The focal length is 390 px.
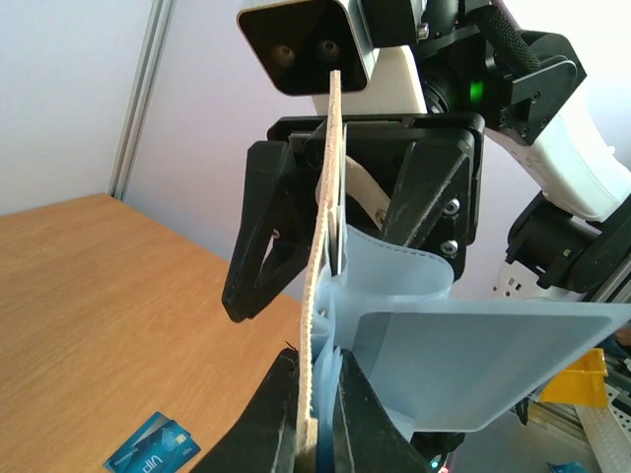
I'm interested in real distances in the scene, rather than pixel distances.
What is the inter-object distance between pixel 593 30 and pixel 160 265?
83.7 centimetres

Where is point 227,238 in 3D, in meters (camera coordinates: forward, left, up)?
(0.880, 0.194, -0.012)

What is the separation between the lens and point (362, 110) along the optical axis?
0.17 metres

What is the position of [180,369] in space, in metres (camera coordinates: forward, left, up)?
(0.545, 0.187, -0.192)

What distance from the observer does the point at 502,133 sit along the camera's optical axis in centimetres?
26.6

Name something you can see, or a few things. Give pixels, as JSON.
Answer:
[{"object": "pale blue panel", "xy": [473, 365]}]

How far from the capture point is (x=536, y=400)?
79.4 cm

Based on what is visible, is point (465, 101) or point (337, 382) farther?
point (465, 101)

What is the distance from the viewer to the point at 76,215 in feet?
2.51

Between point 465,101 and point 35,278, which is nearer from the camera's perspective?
point 465,101

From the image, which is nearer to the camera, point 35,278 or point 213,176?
point 35,278

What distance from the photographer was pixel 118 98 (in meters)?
0.79

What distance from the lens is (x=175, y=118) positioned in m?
0.84

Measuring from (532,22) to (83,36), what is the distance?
751 mm

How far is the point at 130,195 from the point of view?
0.92 meters

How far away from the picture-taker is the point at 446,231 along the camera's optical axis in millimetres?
156

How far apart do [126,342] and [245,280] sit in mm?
484

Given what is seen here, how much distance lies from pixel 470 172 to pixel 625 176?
313 mm
